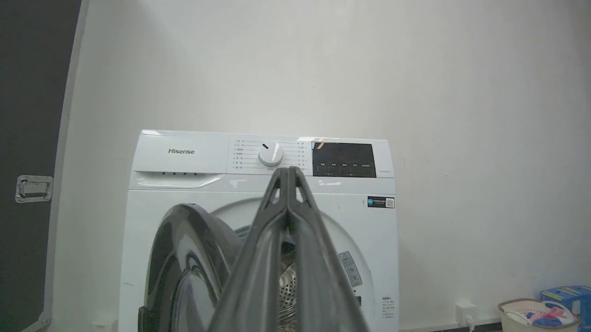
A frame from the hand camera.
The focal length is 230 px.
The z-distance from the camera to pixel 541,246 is 114.5 centimeters.
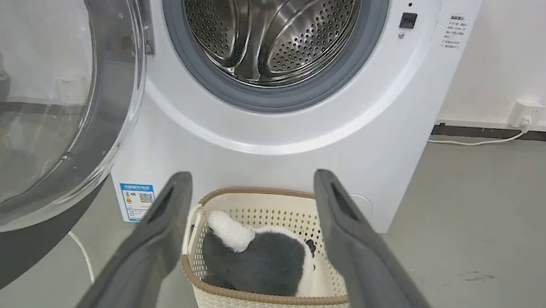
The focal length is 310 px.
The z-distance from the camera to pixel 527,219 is 85.4 centimeters.
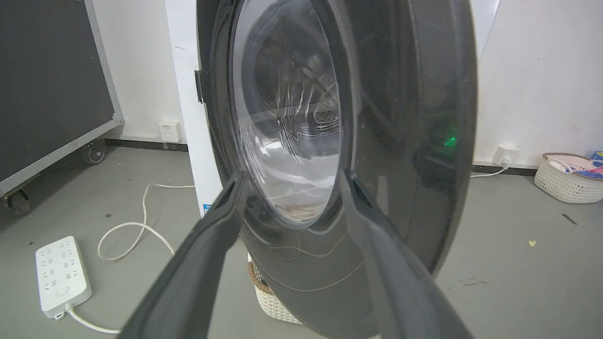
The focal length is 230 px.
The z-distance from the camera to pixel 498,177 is 115.0 centimeters.
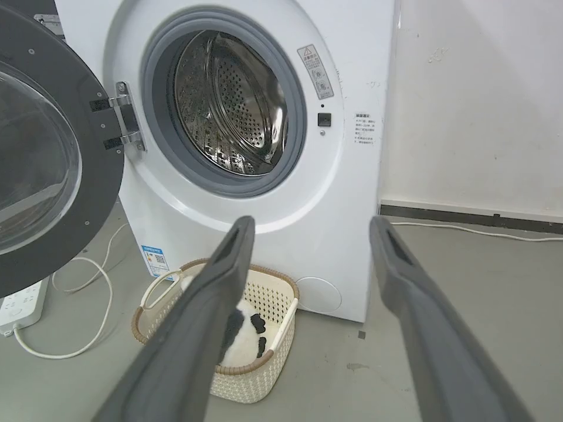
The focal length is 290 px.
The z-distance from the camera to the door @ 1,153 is 42.4 centimeters.
